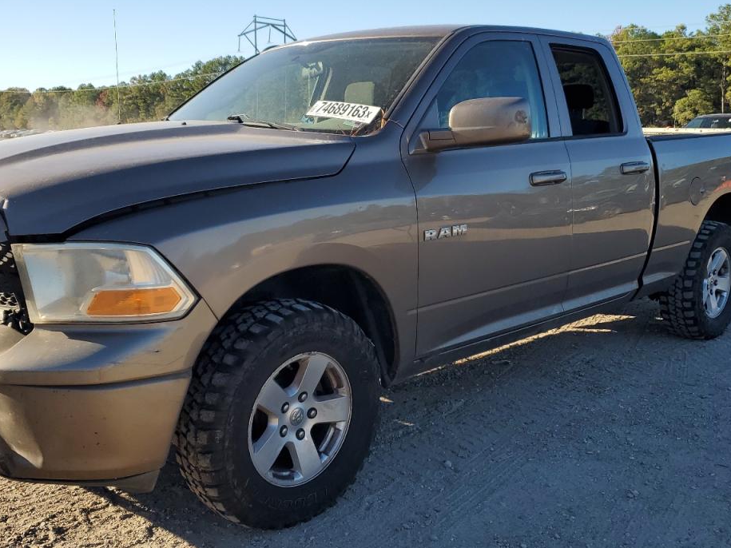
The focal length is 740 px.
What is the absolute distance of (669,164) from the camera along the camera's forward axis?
4.68 m

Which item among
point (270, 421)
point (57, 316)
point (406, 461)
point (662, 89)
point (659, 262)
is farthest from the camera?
point (662, 89)

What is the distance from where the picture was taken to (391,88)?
3.34 meters

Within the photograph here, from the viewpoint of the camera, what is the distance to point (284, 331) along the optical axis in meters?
2.61

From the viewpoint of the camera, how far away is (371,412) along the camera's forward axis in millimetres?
2997

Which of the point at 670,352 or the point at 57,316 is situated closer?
the point at 57,316

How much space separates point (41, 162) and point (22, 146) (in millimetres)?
391

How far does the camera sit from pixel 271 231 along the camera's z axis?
8.48ft

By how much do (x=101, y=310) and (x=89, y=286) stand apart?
83 millimetres

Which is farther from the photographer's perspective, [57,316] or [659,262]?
[659,262]

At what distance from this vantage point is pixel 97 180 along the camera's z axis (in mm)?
2378

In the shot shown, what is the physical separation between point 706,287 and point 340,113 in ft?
10.9

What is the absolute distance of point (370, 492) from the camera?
10.3 ft

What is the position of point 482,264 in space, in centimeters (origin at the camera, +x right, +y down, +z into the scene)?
(54, -5, 343)

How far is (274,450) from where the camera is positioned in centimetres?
271

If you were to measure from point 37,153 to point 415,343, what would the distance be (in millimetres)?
1722

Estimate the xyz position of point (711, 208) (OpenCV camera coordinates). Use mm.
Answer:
(2571, -487, 5562)

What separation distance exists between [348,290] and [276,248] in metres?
0.61

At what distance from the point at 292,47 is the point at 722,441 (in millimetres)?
3047

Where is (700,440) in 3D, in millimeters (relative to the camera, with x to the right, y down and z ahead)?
(1648, 820, 3708)

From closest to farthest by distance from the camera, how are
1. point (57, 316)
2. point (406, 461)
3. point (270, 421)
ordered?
point (57, 316) < point (270, 421) < point (406, 461)

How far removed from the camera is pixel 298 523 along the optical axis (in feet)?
9.38

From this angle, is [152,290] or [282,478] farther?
[282,478]
